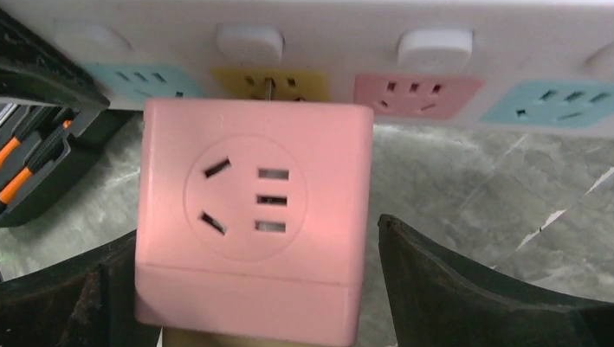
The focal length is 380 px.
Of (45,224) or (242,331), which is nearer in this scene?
(242,331)

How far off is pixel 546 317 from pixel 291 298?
2.08 inches

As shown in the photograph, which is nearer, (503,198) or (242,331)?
(242,331)

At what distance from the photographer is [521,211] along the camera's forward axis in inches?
7.16

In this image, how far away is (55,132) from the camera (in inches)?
10.03

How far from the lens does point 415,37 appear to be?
0.077 metres

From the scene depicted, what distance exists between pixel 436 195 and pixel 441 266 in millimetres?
109

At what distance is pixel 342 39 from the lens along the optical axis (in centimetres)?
8.2

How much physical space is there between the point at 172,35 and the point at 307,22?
0.032m

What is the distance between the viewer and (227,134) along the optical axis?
9.1 cm

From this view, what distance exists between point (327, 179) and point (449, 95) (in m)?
0.043

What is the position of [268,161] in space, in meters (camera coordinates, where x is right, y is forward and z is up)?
(-0.009, 0.090, 0.003)

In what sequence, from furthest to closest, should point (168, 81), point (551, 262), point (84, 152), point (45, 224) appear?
point (45, 224), point (84, 152), point (551, 262), point (168, 81)

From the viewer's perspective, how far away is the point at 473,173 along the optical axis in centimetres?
19.2

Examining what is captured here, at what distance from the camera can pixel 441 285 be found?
8.7 cm

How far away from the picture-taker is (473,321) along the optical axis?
7.1 centimetres

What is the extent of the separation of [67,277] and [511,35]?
106 millimetres

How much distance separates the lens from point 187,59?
9.6 centimetres

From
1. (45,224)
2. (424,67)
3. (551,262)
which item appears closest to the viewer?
(424,67)

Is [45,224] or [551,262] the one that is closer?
[551,262]

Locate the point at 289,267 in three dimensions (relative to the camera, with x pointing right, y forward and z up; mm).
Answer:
(-4, 89, -22)

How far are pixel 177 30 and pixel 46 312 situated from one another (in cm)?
6.4

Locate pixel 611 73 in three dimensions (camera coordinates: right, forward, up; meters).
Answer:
(0.065, 0.082, 0.021)
